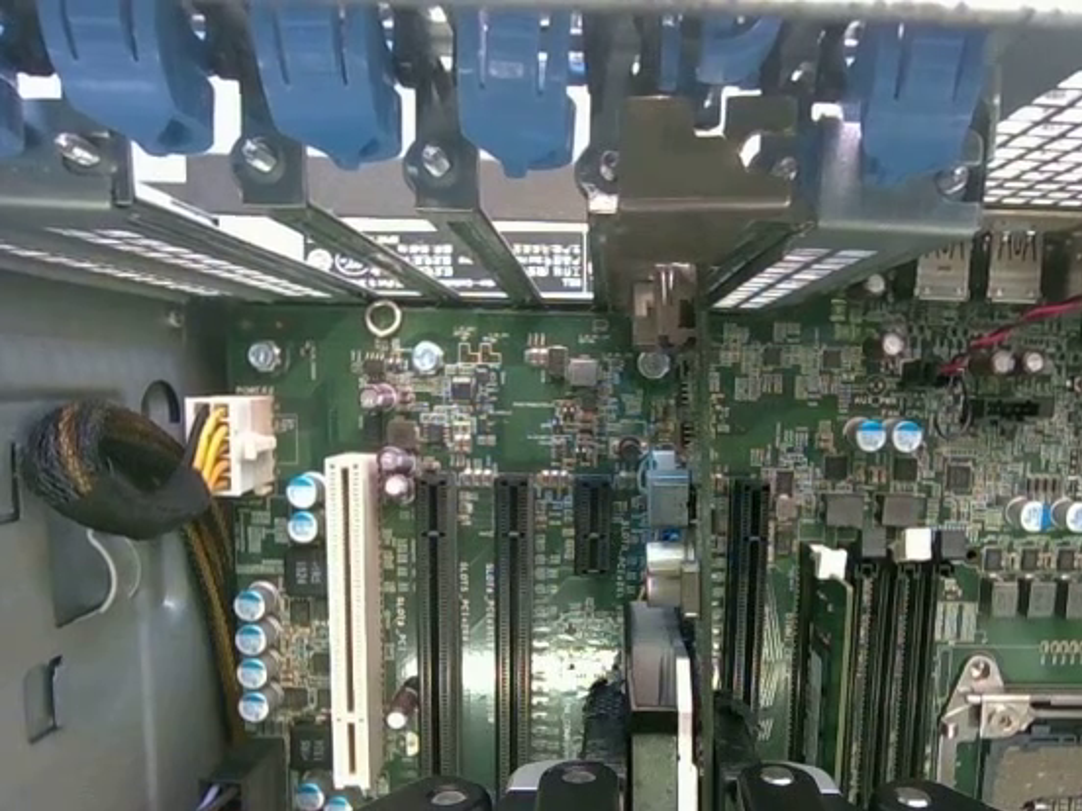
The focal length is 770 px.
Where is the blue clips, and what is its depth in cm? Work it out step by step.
Pixel: (514, 77)
Edge pixels: (459, 94), (565, 92)
Apparent span = √((565 − 459)² + (94 − 92)²) = 106 px
Real span ≈ 1.1 cm
Distance from the camera = focal length × real span / apparent span = 770 × 1.1 / 106 = 8.0 cm
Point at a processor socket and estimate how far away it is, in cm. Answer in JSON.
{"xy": [1071, 755], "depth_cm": 21.6}
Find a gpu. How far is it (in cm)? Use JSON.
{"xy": [661, 704], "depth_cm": 13.2}
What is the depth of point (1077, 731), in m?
0.21
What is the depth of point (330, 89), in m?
0.08
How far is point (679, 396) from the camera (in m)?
0.20
